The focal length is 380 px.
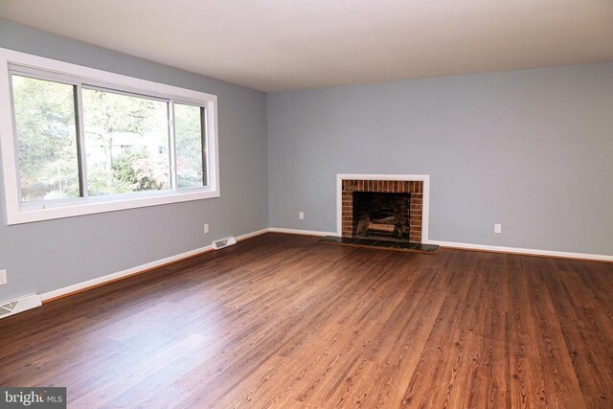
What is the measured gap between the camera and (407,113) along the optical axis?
552 centimetres

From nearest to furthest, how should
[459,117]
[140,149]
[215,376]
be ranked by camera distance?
[215,376] < [140,149] < [459,117]

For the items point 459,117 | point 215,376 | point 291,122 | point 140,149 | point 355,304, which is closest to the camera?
point 215,376

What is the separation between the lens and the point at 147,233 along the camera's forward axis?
438 cm

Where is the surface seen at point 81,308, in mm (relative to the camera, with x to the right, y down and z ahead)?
(-1902, 884, 3246)

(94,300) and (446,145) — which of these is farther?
(446,145)

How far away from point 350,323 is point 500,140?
3.49 m

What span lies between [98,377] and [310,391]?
4.06 ft

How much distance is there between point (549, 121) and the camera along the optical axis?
4754 mm

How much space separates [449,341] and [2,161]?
3683 mm

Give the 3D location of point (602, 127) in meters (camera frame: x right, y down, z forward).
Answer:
(3.50, -0.91, 4.53)

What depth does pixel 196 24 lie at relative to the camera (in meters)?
3.11

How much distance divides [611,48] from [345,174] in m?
3.46

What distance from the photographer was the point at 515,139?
494 centimetres

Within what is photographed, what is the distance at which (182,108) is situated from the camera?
491 cm

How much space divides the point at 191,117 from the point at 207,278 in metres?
2.23

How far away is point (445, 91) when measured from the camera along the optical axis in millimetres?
5258

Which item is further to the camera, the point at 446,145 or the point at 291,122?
the point at 291,122

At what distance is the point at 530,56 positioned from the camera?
4.18 metres

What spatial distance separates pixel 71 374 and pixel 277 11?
2.75m

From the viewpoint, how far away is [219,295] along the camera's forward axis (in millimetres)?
3574

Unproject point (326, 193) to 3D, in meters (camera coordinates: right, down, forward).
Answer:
(0.32, -0.19, 6.20)

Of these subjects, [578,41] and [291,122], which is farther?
[291,122]
